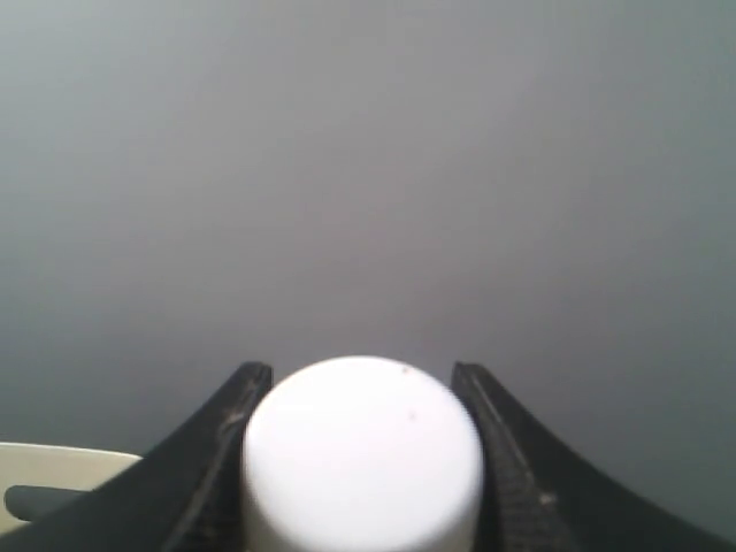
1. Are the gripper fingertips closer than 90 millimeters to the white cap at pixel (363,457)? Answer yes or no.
yes
